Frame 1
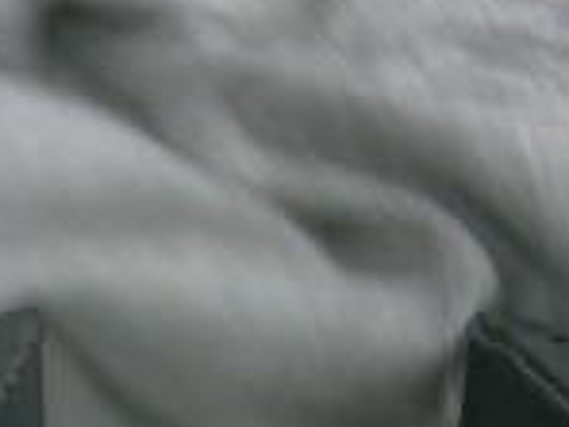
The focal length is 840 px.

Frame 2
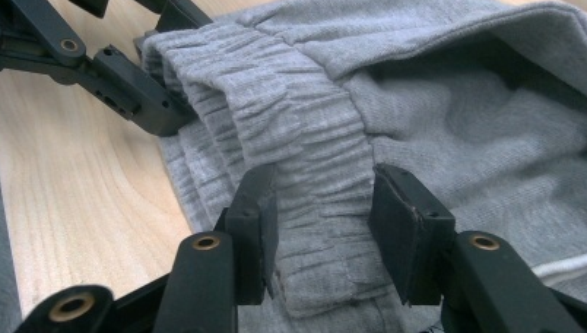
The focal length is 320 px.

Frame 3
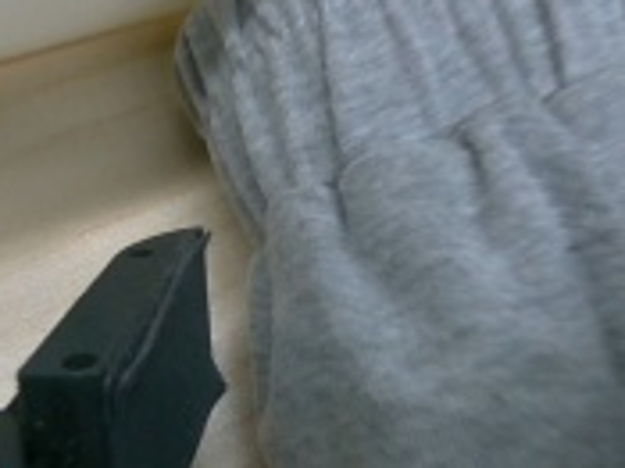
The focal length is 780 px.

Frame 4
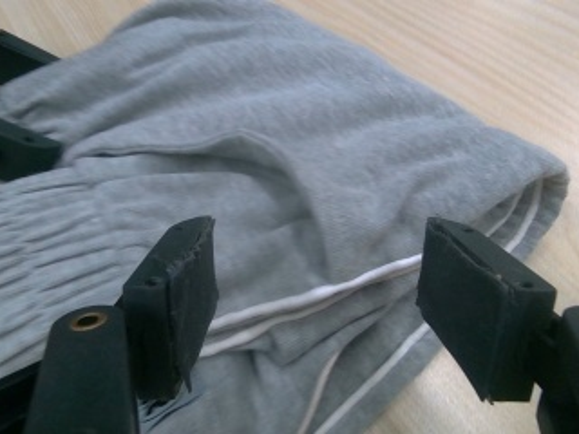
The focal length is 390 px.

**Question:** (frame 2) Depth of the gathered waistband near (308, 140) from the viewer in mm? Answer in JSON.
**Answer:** {"result_mm": 94}

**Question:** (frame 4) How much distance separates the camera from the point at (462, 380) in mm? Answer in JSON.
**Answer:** {"result_mm": 127}

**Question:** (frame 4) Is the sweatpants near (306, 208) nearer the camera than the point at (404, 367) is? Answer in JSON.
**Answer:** {"result": false}

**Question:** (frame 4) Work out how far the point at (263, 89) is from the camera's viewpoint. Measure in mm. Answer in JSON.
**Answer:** {"result_mm": 171}

